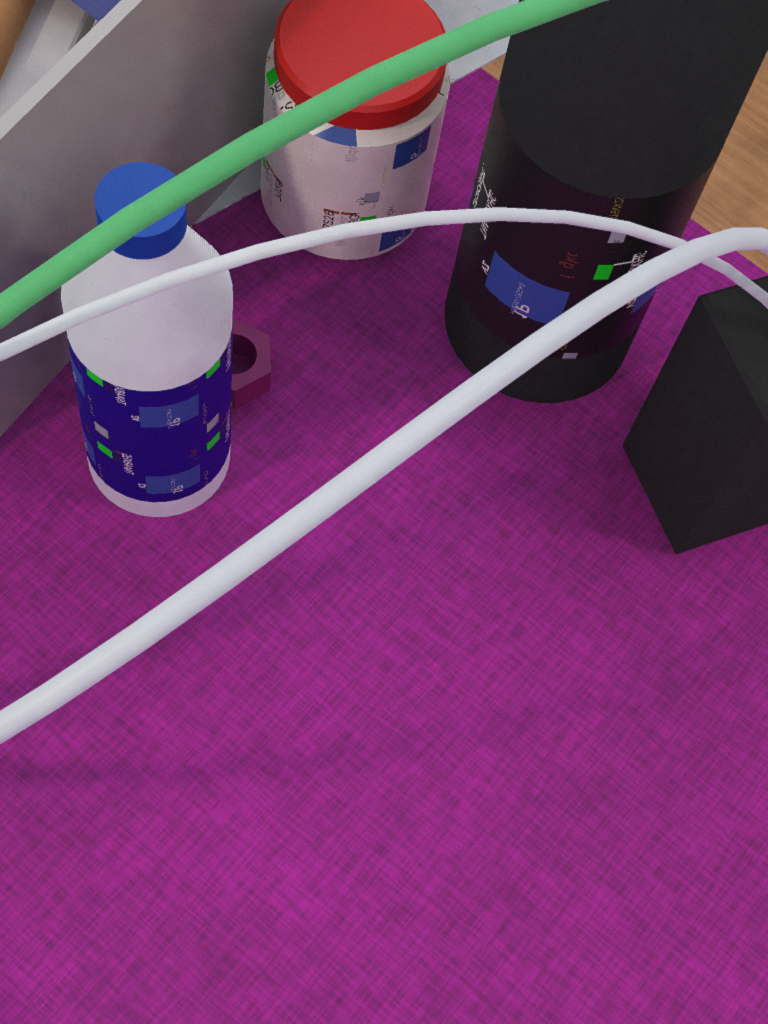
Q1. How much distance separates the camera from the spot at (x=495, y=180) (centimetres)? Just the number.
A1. 60.7

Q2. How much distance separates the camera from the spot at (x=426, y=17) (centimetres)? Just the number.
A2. 65.6

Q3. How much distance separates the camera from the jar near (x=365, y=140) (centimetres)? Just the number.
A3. 64.9

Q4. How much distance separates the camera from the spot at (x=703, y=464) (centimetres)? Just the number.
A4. 63.1

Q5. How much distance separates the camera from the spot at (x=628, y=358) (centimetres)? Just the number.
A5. 72.6

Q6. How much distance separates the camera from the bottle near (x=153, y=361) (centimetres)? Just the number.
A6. 55.3

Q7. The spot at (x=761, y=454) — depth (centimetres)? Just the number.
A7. 60.5

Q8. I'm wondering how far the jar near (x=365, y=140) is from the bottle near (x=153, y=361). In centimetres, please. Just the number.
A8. 15.8

